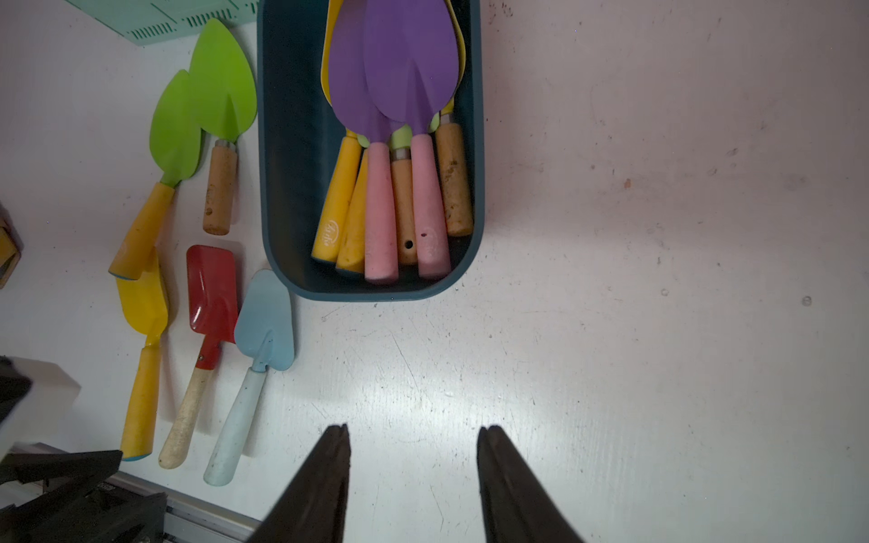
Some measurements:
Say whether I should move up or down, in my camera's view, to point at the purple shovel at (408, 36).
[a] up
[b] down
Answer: a
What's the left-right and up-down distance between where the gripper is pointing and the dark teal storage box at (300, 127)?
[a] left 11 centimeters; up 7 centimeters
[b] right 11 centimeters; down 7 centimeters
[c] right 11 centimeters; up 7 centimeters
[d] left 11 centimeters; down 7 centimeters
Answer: a
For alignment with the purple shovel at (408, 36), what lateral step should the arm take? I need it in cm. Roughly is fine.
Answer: Left 1 centimeter
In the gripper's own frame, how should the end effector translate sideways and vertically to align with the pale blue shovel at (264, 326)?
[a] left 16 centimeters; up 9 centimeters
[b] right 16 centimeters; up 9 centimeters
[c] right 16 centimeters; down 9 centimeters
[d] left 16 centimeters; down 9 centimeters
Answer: d
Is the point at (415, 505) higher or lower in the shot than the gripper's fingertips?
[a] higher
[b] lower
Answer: b
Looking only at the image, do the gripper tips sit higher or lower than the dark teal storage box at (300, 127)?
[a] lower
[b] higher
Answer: a
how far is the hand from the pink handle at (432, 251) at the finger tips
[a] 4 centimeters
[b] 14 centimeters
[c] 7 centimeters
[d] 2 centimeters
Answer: b
